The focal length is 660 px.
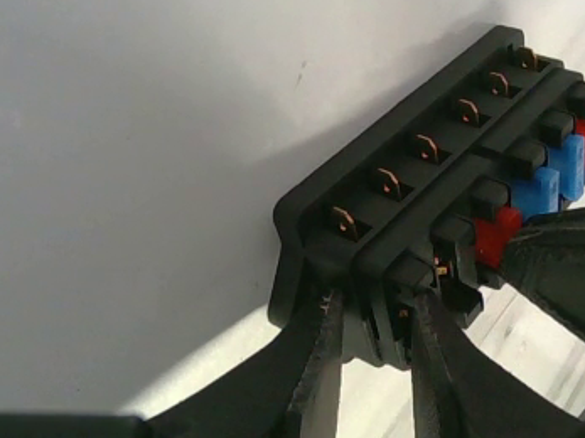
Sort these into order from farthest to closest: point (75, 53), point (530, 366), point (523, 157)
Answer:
1. point (530, 366)
2. point (523, 157)
3. point (75, 53)

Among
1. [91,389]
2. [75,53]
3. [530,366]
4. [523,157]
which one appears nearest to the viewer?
[75,53]

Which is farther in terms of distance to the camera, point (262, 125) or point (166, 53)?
point (262, 125)

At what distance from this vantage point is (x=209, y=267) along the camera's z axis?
139mm

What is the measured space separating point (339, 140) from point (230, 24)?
0.042 meters

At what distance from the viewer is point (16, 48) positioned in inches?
3.91

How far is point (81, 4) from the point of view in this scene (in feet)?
0.339

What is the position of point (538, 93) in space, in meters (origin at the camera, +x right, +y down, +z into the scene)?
(0.067, -0.034, 0.173)

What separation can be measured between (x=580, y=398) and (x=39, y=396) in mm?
346

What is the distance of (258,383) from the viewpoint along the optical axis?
0.097 meters

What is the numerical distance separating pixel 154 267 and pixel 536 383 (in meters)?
0.074

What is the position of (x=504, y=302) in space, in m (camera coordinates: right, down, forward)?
(0.083, 0.033, 0.251)

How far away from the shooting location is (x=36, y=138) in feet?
0.347

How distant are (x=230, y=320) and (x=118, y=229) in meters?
0.038

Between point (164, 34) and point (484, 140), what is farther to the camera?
point (484, 140)

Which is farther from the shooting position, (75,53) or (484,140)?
(484,140)

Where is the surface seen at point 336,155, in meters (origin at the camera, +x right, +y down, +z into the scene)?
(0.010, -0.015, 0.154)

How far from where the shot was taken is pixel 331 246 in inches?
5.59

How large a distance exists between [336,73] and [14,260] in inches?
2.95

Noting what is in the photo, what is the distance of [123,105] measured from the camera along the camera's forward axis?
11.4 centimetres

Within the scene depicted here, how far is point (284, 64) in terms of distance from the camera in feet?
0.441

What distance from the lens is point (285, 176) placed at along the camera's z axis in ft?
0.477

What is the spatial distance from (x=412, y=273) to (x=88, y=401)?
6.7 cm
